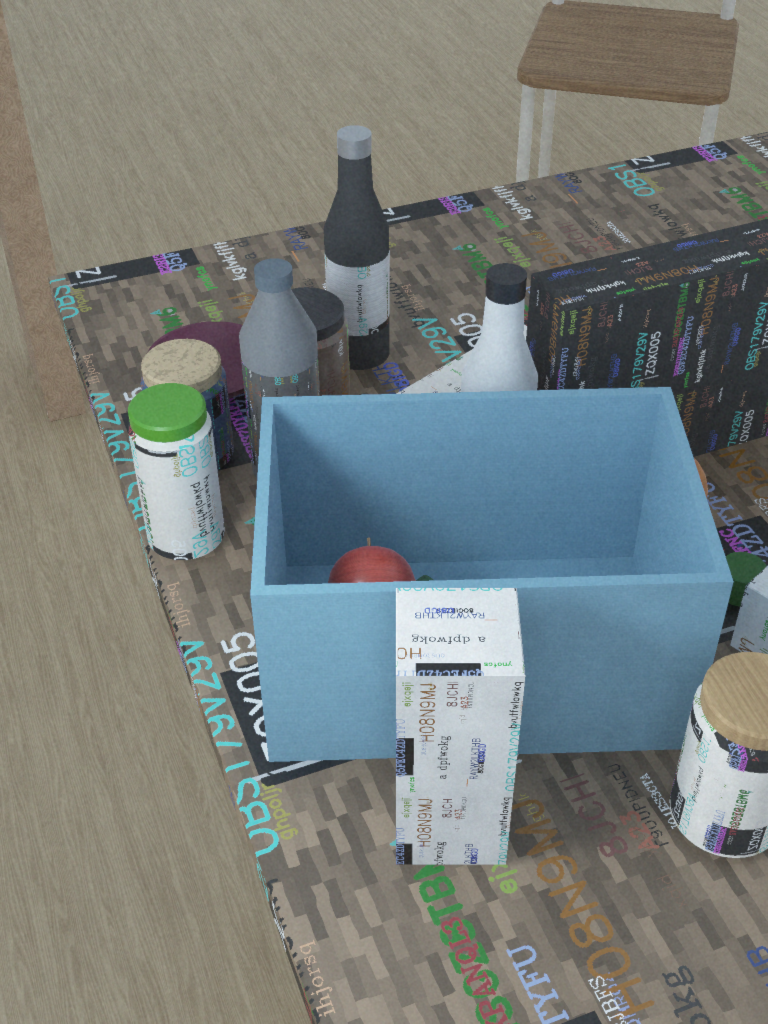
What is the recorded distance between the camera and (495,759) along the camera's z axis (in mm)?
774

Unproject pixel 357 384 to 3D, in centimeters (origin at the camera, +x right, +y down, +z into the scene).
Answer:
(-2.5, -12.2, 123.7)

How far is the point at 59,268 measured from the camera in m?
3.00

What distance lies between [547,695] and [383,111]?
117.43 inches

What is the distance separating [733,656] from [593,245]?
2.359 ft

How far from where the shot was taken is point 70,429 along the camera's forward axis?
2.56 m

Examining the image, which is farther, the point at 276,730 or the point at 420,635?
the point at 276,730

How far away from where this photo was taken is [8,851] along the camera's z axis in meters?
1.86

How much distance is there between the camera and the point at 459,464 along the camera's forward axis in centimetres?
98.5

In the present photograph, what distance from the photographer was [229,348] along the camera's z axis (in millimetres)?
1267

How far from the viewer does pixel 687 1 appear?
13.614ft

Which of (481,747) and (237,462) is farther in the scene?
(237,462)

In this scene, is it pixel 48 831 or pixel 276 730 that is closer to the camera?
pixel 276 730

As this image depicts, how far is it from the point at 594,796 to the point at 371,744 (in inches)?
6.21

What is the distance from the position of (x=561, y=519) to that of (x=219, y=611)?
0.28 metres

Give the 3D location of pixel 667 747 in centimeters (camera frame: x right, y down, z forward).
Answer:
(20.1, 16.7, 91.7)

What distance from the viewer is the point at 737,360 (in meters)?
1.09

